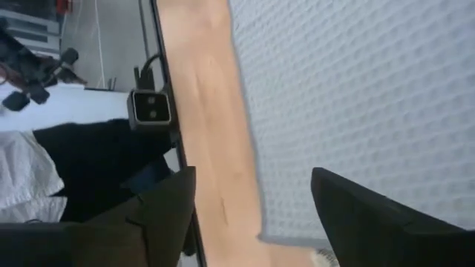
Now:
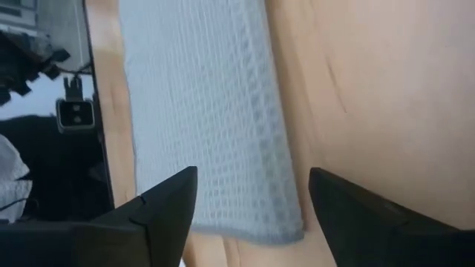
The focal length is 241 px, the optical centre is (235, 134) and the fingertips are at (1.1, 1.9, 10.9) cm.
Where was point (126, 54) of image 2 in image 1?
[237, 21]
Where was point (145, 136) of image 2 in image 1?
[272, 123]
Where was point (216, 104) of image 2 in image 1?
out of view
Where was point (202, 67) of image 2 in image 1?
out of view
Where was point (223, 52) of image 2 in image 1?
out of view
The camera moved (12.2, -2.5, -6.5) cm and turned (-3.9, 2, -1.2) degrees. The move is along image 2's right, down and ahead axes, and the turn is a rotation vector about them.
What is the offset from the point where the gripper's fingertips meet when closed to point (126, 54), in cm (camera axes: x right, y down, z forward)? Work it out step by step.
Match in image 1: (237, 21)
Lens distortion: small
Without the rotation = (237, 21) rotated by (3.9, -2, 1.2) degrees = (231, 0)
Disparity in x = 231 - 126 = 105 px
Pixels from centre = 231 - 235 = -4 px
Depth = (focal length · move right - pixels from centre · move ahead) / disparity = (241 · 12.2 - (-4) · (-6.5)) / 105 = (2940.2 - 26) / 105 = 2914.2 / 105 = 27.8 cm
Right of the camera = (x - centre x) · depth / focal length = (126 - 235) · 27.8 / 241 = -12.6 cm
Down from the camera = (y - centre y) · depth / focal length = (54 - 134) · 27.8 / 241 = -9.2 cm
Offset = (right, down, depth) - fingertips = (-12.6, -9.2, 27.8) - (1.1, 1.9, 10.9) = (-13.7, -11.1, 16.9) cm
Between the fingers? no
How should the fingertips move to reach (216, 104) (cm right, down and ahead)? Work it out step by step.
Match in image 1: out of view, so can't triangulate
Depth ≈ 16.7 cm
Right of the camera = (x - centre x) · depth / focal length = (216 - 235) · 16.7 / 241 = -1.3 cm
Down from the camera = (y - centre y) · depth / focal length = (104 - 134) · 16.7 / 241 = -2.1 cm
Offset = (right, down, depth) - fingertips = (-1.3, -2.1, 16.7) - (1.1, 1.9, 10.9) = (-2.4, -4.0, 5.8) cm
Between the fingers? no
